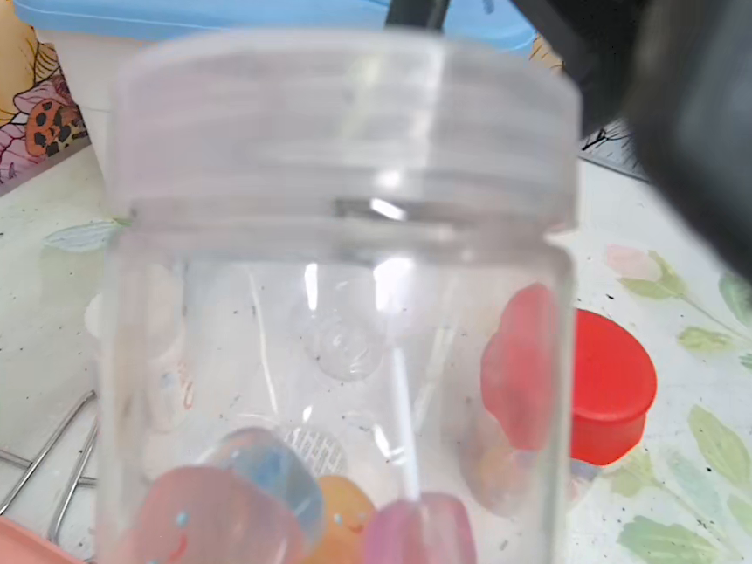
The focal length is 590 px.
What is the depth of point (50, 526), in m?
0.329
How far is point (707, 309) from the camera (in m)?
0.462
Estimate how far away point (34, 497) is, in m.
0.340
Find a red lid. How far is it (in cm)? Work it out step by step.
Position in the image: (612, 361)
Edge pixels: (611, 462), (617, 325)
Size in pixels = √((617 - 611)² + (462 - 325)²) = 137 px
Actual size ≈ 6.4 cm
Depth = focal length × actual size / size in pixels = 590 × 6.4 / 137 = 27.6 cm
